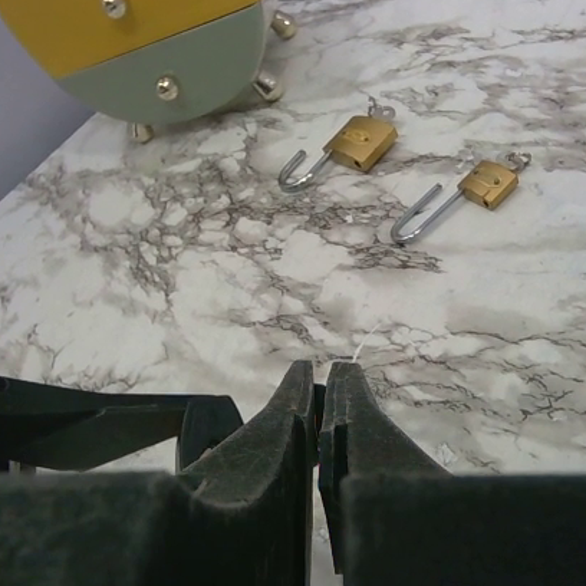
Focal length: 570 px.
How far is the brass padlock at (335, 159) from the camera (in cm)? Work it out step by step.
Actual size: about 10.6 cm
Edge pixels: (290, 193), (394, 116)
Size in pixels = sqrt((394 - 290)^2 + (193 - 116)^2) = 129 px
Distance from the camera = focal length * actual size / size in pixels = 570 * 10.6 / 129 = 46.8 cm
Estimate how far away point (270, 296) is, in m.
0.385
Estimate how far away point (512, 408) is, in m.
0.276
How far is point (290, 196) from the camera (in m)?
0.446
